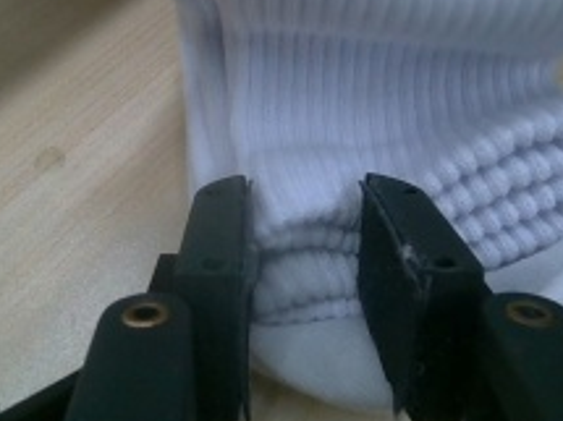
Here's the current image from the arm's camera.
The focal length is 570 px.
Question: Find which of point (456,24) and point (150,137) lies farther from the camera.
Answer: point (150,137)

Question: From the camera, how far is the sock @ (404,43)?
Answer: approx. 9.2 centimetres

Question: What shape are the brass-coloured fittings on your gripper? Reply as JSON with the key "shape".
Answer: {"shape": "round"}

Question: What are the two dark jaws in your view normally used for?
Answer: gripping and holding objects

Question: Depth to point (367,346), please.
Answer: approx. 9.6 centimetres

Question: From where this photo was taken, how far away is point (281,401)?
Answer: approx. 10.3 centimetres

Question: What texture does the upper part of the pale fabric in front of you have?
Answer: fine ribbed lines

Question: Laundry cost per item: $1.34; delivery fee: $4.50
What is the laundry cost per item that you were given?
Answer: $1.34

